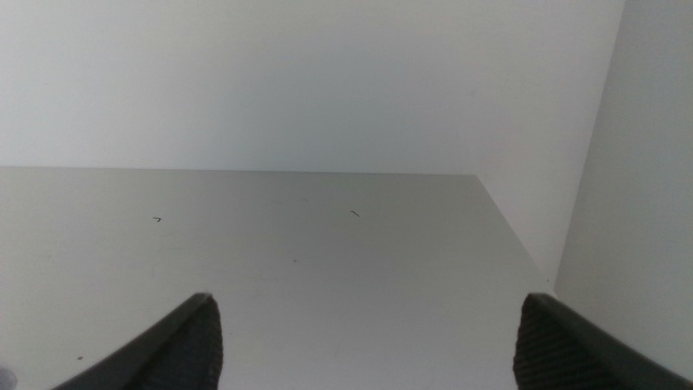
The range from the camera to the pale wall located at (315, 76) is 615mm.
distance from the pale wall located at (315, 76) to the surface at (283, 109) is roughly 61mm
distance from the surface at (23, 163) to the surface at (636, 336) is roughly 792mm
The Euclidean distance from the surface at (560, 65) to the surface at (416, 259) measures 330mm.
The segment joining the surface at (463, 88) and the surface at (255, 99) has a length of 267mm.
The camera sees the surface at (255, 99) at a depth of 626mm.
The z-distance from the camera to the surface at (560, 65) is 615mm.
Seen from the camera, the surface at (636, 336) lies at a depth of 556mm.
